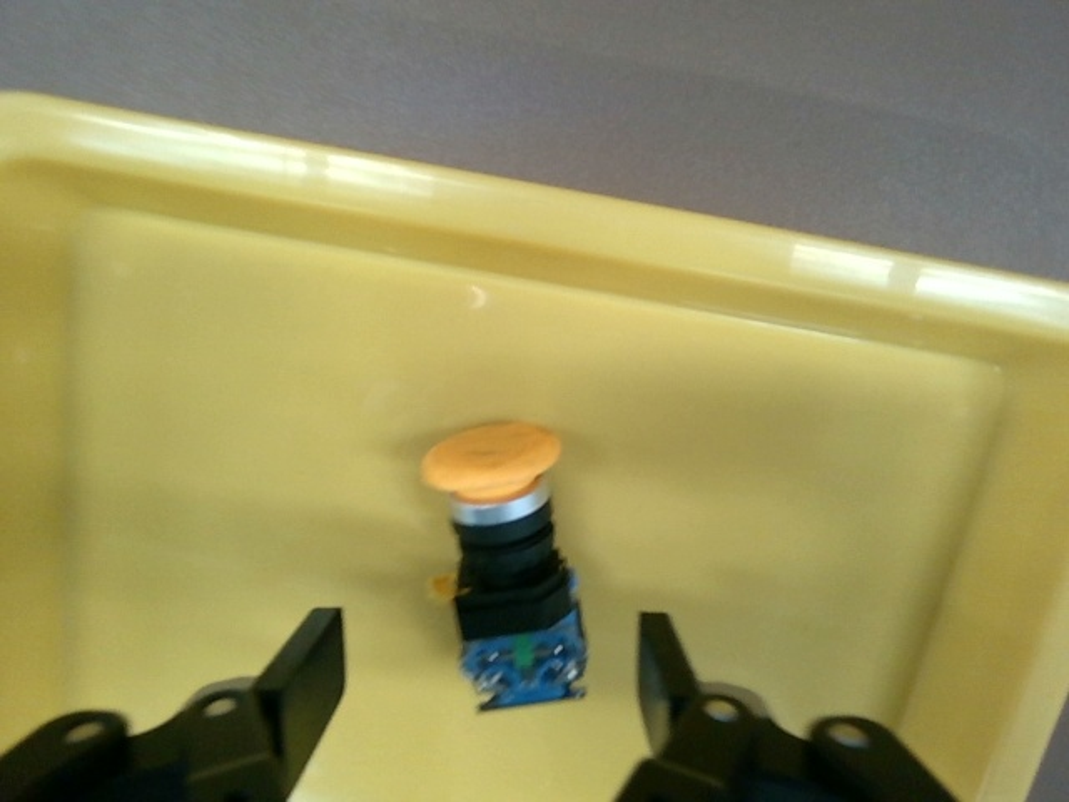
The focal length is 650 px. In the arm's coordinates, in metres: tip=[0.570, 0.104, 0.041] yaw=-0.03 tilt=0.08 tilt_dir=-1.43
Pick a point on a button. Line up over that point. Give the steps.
Button: at (500, 550)
Where the gripper would land: (498, 607)
Error right in the picture: about 0.001 m
Error up in the picture: about 0.016 m
Picture right, in the arm's axes = (cos(yaw), sin(yaw)) = (cos(-0.03), sin(-0.03)) = (1.000, -0.030)
Picture up, in the arm's axes = (-sin(yaw), cos(yaw)) = (0.030, 1.000)
Move = error right * picture right + error up * picture up = 0.001 * (1.000, -0.030) + 0.016 * (0.030, 1.000) = (0.001, 0.016) m
Goal = tip + move = (0.570, 0.104) + (0.001, 0.016) = (0.571, 0.120) m
Length of the move = sqrt(0.001^2 + 0.016^2) = 0.016 m
Lined up to begin with (within 0.02 m)? 0.016 < 0.02, so yes
